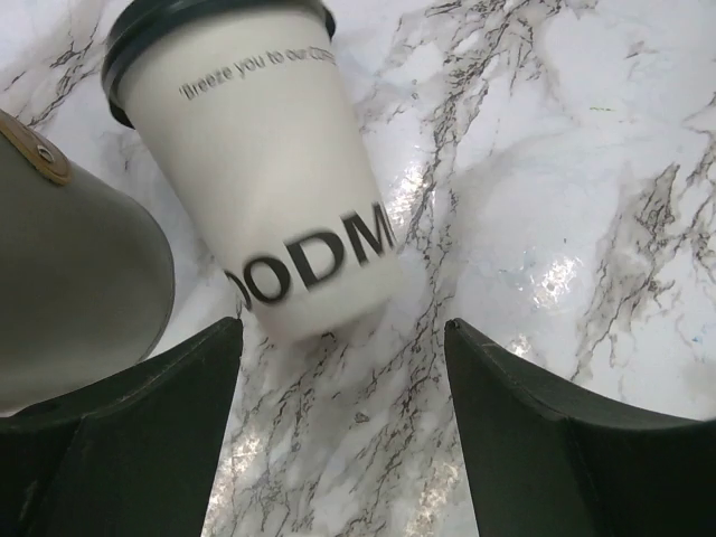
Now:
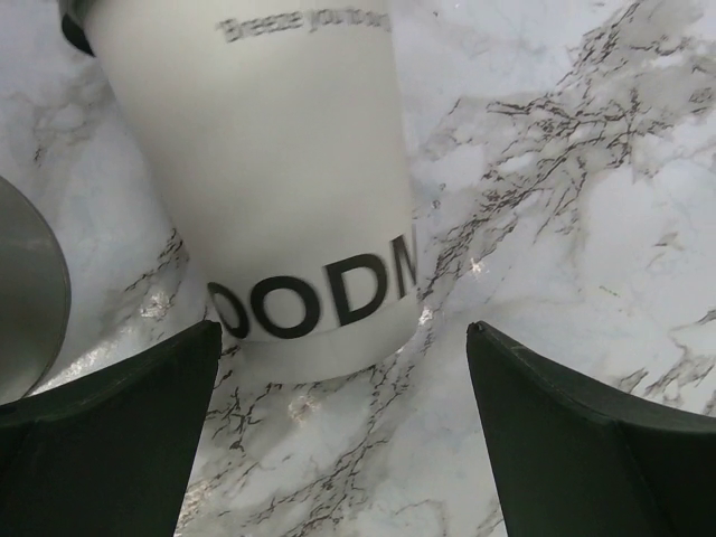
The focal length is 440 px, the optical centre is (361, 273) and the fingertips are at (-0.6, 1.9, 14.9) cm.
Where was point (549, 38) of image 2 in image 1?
out of view
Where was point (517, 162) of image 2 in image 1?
[467, 42]
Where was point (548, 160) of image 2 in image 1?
[493, 30]
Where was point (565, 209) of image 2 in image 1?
[526, 60]
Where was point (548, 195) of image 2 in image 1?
[506, 55]
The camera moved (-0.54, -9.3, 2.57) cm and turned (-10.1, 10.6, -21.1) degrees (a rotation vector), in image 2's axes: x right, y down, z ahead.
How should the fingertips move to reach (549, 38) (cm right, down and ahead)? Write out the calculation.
Match in image 1: out of view, so can't triangulate
Estimated depth ≈ 19.5 cm
Right of the camera ≈ 8.5 cm
Down from the camera ≈ -10.6 cm
Offset = (right, down, depth) - fingertips = (8.5, -10.6, 19.5) - (-0.6, 1.9, 14.9) = (9.1, -12.5, 4.6) cm
If I closed now, would that point be between the fingertips? no
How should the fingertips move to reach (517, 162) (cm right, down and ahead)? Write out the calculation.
Match in image 1: (467, 42)
Lens distortion: small
With the camera's turn undone = (467, 42) rotated by (10.1, -10.6, 21.1) degrees = (486, -8)
Shift in y = -8 - 162 = -170 px
Pixels from centre = -8 - 273 = -281 px
Depth = (focal length * move down - pixels from centre * move ahead) / shift = (440 * (-9.3) - (-281) * 2.57) / (-170) = (-4092 - (-722.17)) / (-170) = -3369.83 / (-170) = 19.8 cm
Right of the camera = (x - centre x) * depth / focal length = (517 - 361) * 19.8 / 440 = 7.0 cm
Down from the camera = (y - centre y) * depth / focal length = (162 - 273) * 19.8 / 440 = -5.0 cm
Offset = (right, down, depth) - fingertips = (7.0, -5.0, 19.8) - (-0.6, 1.9, 14.9) = (7.6, -6.9, 4.9) cm
If I closed now, would that point be between the fingertips? no
